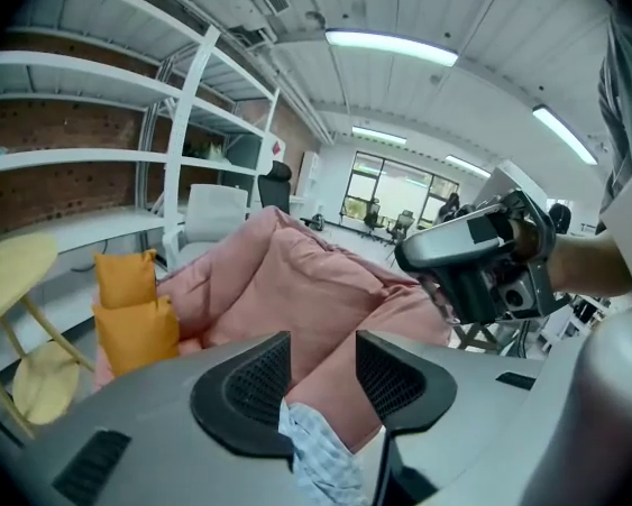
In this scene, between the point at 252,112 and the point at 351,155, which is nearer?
the point at 252,112

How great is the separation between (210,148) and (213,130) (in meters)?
0.608

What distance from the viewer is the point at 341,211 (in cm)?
538.8

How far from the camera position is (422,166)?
4.370 meters

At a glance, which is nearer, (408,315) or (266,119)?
(408,315)

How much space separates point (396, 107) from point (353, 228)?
3.643m

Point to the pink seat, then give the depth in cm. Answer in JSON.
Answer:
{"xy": [294, 290], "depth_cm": 39.8}

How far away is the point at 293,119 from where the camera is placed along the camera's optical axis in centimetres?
307.2

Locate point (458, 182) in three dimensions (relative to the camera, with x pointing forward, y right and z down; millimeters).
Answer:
(4172, 4496, -2226)

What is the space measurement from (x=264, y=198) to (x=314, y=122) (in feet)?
10.014

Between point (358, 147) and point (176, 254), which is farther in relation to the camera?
point (358, 147)

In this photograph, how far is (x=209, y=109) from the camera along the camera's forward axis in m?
0.896

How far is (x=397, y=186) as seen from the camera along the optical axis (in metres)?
4.868

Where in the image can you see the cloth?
[321, 458]

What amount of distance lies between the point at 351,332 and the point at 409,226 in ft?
15.665

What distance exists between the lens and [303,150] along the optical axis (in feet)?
13.565

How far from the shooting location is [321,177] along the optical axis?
5.206 m

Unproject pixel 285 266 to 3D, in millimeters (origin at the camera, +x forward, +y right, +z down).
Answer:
(442, -80, 36)

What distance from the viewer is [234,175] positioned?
1.844 metres
